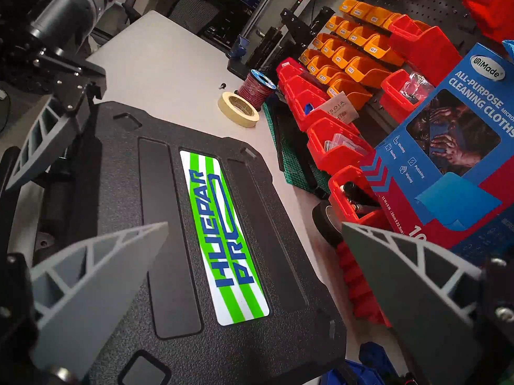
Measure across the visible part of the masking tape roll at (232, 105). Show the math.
Real span ≈ 11.1 cm
Opposite edges: (220, 98), (257, 122)
Span in pixels = √((257 − 220)² + (122 − 98)²) = 44 px
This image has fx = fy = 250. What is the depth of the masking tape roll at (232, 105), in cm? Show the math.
Depth = focal length × real span / span in pixels = 250 × 11.1 / 44 = 63.1 cm
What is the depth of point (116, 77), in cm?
45.5
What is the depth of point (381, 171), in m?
0.352
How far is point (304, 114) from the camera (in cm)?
61.2
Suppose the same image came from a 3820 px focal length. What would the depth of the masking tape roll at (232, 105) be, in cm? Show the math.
Depth = focal length × real span / span in pixels = 3820 × 11.1 / 44 = 963.7 cm
